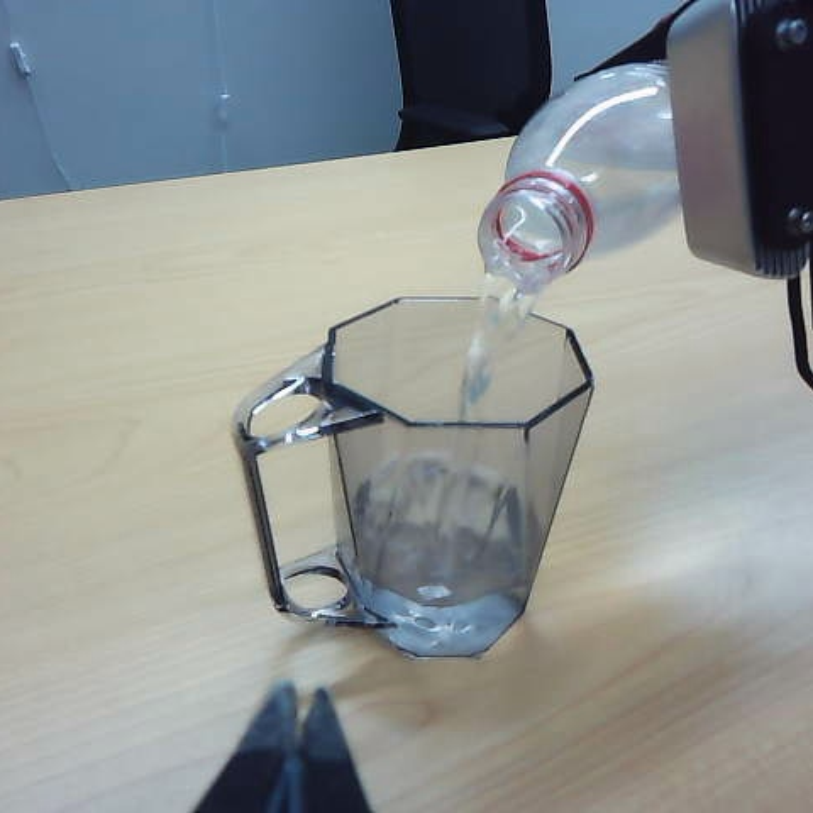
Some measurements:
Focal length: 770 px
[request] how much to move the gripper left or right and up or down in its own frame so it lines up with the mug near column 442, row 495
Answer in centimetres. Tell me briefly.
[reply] Shift 2.7 centimetres to the right and 4.7 centimetres down.
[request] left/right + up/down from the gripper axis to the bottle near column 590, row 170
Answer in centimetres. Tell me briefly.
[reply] Move 7.1 centimetres to the right and 3.0 centimetres up.
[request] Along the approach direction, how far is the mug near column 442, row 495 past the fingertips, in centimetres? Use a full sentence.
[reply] The remaining forward travel before the fingers are even with the mug near column 442, row 495 is 11.3 centimetres.
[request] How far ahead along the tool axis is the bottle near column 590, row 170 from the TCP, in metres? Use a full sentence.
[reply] The approach-axis offset between the TCP and the bottle near column 590, row 170 is 0.170 metres.
